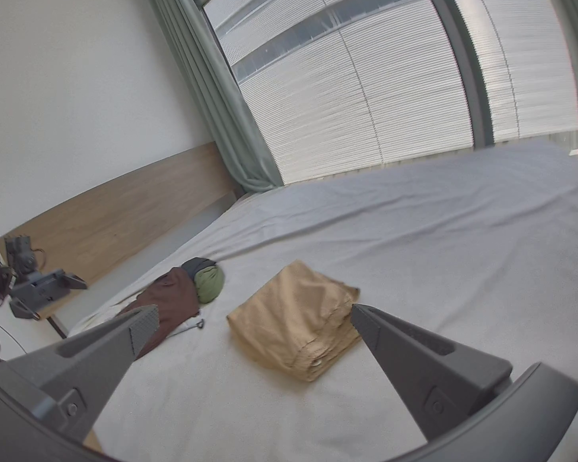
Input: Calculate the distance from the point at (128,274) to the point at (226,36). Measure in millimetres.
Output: 1658 millimetres
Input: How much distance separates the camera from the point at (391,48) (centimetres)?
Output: 81.6 centimetres
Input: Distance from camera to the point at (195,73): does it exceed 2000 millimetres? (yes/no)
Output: no
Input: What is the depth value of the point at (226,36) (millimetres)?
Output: 1016 millimetres
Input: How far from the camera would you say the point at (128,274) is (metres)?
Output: 0.823 metres
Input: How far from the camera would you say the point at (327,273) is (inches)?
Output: 20.9 inches
